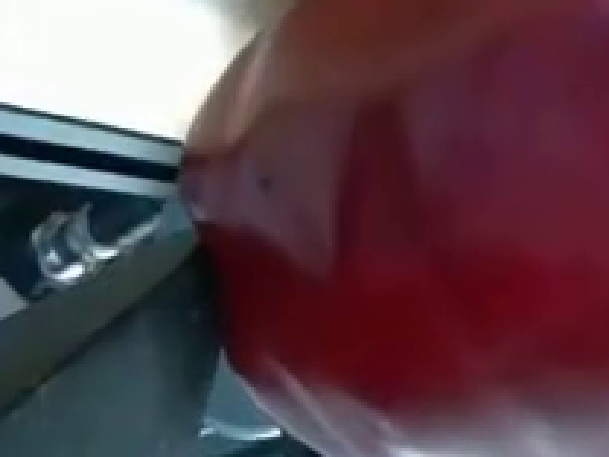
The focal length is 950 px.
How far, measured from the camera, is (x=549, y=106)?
7.2 centimetres

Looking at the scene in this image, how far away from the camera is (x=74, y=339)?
85 millimetres

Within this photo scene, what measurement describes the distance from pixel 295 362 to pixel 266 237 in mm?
12

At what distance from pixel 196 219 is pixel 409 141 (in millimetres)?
33

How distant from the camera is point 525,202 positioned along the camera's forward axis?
75 mm

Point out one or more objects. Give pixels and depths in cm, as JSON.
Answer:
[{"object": "red pepper", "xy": [598, 179], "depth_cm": 7.1}]

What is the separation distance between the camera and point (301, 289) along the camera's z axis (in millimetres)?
92

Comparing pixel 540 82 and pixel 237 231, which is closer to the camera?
pixel 540 82

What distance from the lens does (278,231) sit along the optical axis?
0.307ft

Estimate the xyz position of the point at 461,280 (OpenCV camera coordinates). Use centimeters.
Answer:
(1.3, 0.4, 8.0)

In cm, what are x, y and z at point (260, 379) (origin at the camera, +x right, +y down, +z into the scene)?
(-0.4, 1.5, 10.2)

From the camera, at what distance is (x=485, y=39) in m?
0.075

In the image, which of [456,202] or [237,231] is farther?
[237,231]

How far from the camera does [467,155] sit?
0.077 meters

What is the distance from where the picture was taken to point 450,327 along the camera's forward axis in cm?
8.1

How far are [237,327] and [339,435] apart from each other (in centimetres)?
1.6
